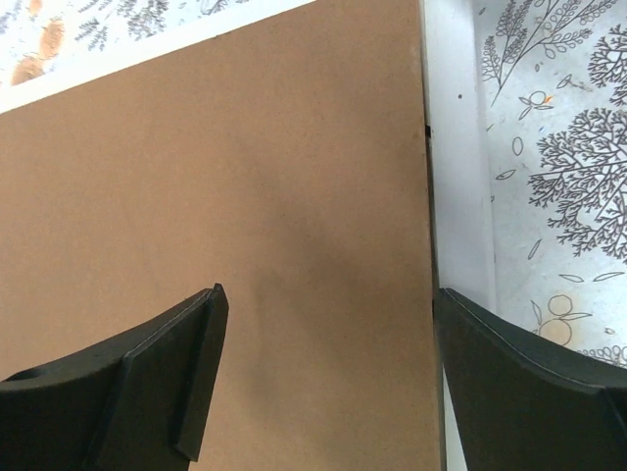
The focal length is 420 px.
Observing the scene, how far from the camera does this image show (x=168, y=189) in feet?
0.71

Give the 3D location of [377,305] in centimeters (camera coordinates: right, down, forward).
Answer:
(2.4, 2.6, 15.8)

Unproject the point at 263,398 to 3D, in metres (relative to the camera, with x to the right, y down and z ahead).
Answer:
(-0.021, 0.070, 0.181)

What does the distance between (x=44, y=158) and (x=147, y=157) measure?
0.296ft

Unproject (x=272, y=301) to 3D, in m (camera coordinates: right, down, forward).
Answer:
(-0.017, 0.028, 0.180)

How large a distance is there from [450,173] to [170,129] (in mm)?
144

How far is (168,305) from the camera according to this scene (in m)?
0.21

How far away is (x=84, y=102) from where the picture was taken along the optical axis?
0.25 meters

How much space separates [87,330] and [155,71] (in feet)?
0.48

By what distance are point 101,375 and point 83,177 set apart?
0.21 m

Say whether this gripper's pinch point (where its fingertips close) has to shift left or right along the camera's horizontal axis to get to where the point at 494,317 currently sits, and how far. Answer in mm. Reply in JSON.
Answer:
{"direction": "right", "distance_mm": 41}

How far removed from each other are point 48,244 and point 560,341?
0.28 metres

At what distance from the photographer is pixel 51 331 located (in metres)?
0.26

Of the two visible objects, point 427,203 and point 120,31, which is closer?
point 427,203

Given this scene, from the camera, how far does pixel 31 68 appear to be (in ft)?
1.08

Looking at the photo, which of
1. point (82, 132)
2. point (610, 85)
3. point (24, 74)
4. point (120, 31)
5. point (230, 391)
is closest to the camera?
point (610, 85)

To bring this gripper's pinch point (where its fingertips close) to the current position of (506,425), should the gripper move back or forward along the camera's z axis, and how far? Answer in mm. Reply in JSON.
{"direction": "back", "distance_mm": 64}

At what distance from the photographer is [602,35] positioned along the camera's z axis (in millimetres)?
152

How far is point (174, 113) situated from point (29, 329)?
0.556 ft

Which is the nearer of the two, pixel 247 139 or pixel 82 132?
pixel 247 139

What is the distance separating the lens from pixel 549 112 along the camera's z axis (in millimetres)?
160

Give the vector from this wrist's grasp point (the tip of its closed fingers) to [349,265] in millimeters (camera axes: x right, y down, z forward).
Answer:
(8, -9, 15)

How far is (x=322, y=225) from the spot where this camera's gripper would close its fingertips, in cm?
3.3

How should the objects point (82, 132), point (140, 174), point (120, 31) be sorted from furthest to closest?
point (120, 31), point (82, 132), point (140, 174)

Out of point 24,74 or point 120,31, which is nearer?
point 120,31

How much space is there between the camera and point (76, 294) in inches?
9.76

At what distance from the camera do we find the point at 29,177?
0.903 feet
